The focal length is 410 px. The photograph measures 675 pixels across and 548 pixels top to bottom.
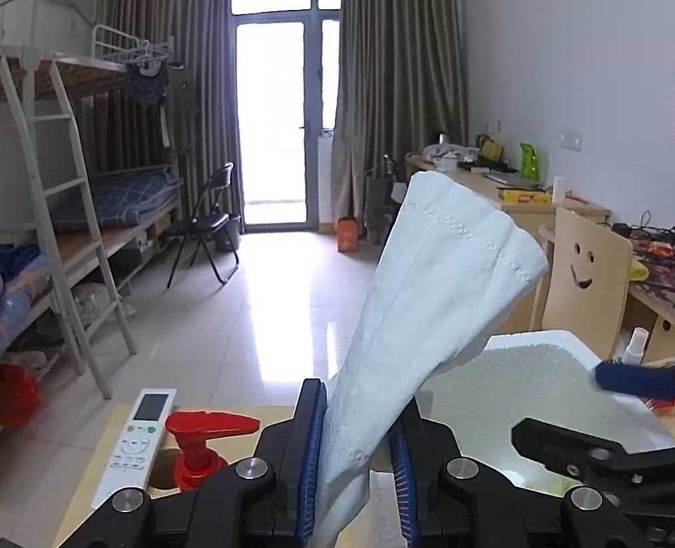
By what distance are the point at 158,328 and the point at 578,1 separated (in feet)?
9.32

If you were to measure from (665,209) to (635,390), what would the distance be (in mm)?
1511

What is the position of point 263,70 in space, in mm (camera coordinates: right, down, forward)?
(-666, -1813, 3291)

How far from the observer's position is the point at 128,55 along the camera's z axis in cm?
220.9

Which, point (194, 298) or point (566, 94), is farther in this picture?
point (194, 298)

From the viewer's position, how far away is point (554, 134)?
196.6 cm

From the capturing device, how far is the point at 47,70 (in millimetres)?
1337

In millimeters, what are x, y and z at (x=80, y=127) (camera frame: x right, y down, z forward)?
(-2291, -1308, 2950)

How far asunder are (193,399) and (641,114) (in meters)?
2.21

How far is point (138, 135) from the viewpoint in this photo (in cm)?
322.7

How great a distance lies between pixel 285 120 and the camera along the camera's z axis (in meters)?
3.48

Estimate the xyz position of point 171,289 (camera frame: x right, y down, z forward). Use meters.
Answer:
(-1.113, 0.100, 2.590)

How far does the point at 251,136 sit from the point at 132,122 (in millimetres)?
1120

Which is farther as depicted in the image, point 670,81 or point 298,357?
point 298,357

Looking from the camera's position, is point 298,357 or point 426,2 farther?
point 426,2

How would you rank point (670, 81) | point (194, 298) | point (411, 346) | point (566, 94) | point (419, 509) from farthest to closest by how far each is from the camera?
1. point (194, 298)
2. point (566, 94)
3. point (670, 81)
4. point (411, 346)
5. point (419, 509)

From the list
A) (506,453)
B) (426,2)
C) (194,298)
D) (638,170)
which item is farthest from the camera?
(426,2)

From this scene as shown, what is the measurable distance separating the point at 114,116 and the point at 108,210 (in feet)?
3.92

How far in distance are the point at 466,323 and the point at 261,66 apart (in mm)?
3752

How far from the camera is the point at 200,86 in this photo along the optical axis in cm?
311.2

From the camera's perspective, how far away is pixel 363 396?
95 millimetres

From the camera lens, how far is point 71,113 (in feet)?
4.71

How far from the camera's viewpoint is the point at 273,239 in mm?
3555
